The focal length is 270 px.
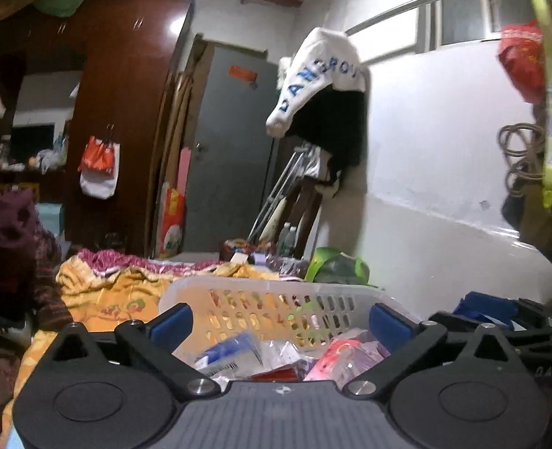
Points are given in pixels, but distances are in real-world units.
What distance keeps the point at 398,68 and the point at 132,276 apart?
1.447 metres

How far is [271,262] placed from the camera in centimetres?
141.8

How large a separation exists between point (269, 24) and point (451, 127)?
2.550 meters

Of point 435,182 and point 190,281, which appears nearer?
point 190,281

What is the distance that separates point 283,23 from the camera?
95.11 inches

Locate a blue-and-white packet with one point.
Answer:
[229,353]

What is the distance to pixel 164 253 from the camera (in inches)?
90.54

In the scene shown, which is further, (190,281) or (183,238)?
(183,238)

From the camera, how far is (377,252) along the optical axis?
109.1 cm

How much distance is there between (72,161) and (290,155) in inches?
74.38

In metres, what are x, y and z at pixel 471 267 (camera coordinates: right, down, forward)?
(0.585, 0.119, 0.654)

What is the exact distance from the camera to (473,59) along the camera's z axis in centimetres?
63.8

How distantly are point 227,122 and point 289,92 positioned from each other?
152.2 cm

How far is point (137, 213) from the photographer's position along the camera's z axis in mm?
2031

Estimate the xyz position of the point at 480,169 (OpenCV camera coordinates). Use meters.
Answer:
(0.628, -0.185, 0.656)

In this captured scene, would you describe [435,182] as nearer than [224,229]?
Yes

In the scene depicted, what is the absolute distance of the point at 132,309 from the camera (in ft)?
2.371

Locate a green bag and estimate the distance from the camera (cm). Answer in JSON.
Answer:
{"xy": [335, 267], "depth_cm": 85.2}

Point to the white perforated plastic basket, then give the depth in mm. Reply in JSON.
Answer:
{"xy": [280, 306], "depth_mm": 314}

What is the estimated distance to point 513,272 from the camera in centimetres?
51.5

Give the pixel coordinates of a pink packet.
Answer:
(335,356)

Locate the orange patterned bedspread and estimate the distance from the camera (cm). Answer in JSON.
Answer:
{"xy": [109, 295], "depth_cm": 78.7}
